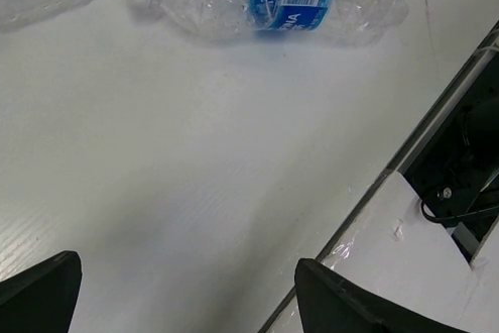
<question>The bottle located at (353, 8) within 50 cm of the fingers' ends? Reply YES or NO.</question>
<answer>YES.</answer>
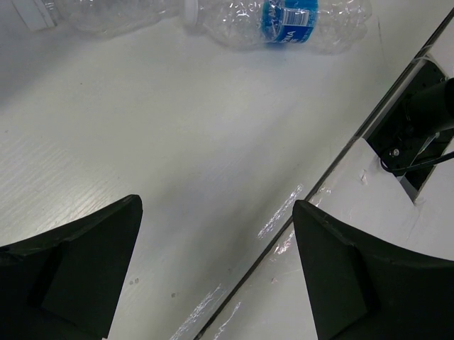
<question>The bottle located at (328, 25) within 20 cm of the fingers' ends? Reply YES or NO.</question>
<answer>NO.</answer>
